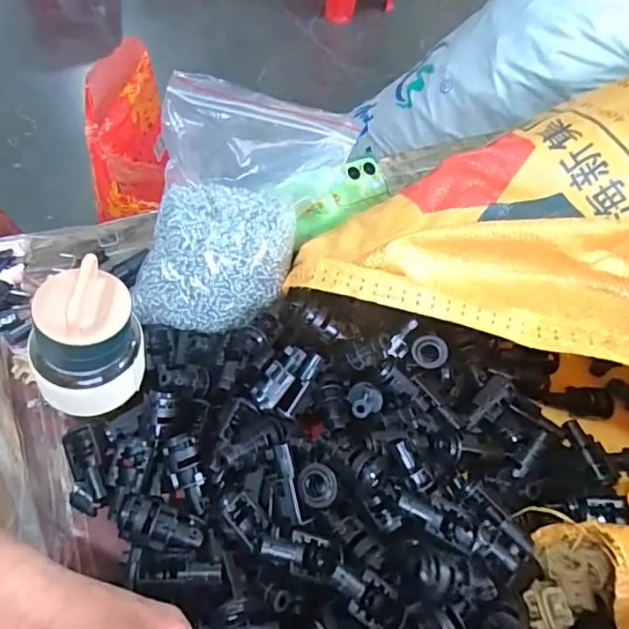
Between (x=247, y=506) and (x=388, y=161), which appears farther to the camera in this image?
(x=388, y=161)

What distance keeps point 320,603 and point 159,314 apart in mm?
230

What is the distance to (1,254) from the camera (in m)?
0.428

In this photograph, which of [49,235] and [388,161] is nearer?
[49,235]

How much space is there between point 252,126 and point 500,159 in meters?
0.265

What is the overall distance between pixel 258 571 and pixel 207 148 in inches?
12.08

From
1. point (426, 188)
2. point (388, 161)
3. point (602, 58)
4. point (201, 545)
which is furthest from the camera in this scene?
point (602, 58)

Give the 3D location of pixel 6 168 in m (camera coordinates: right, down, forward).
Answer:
(-0.920, -0.436, 1.422)

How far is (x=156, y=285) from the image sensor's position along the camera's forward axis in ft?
1.318

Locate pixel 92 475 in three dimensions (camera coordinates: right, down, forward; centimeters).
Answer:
(-15.5, 11.0, 35.7)

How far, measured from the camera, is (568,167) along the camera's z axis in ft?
1.689

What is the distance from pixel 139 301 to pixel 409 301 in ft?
0.696

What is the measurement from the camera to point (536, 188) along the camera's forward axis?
520mm

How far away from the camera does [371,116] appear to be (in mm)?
1150

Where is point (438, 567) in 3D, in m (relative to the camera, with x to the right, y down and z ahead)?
(0.071, 0.148, 0.331)

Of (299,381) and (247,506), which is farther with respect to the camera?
(299,381)

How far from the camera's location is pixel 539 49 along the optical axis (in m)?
0.849

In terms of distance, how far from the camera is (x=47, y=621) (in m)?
0.252

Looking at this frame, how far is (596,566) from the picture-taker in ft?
1.284

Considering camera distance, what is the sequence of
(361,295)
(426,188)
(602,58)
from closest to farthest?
(361,295) < (426,188) < (602,58)

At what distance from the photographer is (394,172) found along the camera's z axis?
0.576 metres

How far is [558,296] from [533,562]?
0.186 m

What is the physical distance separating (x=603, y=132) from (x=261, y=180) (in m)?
0.344
